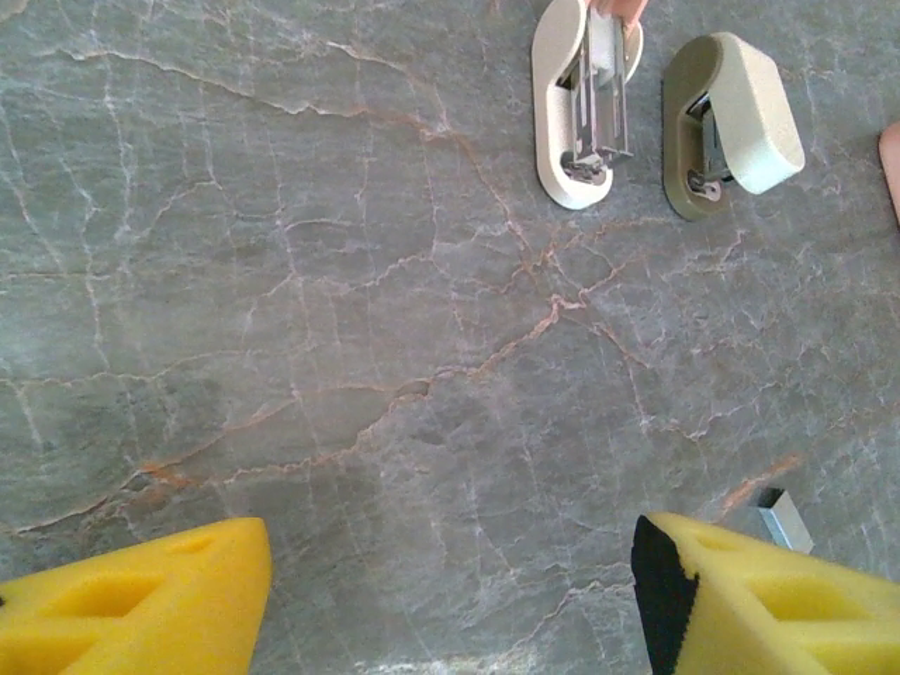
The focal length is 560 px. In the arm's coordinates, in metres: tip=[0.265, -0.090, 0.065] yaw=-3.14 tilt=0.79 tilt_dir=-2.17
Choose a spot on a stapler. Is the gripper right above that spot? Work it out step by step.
Stapler: at (729, 130)
Where the gripper would land: (345, 508)
Offset right in the picture ≈ 0.126 m
Offset up in the picture ≈ 0.123 m
Picture right, in the arm's axes = (cos(yaw), sin(yaw)) = (cos(-3.14), sin(-3.14)) = (-1.000, -0.002)
Picture up, in the arm's axes = (-sin(yaw), cos(yaw)) = (0.002, -1.000)
Move = offset right · picture right + offset up · picture up = 0.126 · (-1.000, -0.002) + 0.123 · (0.002, -1.000) = (-0.126, -0.123) m
New position = tip + move = (0.265, -0.090) + (-0.126, -0.123) = (0.139, -0.213) m
Distance to move = √((-0.126)² + (-0.123)²) = 0.176 m
Lined up (within 0.02 m)? 0.176 ≥ 0.02, so no
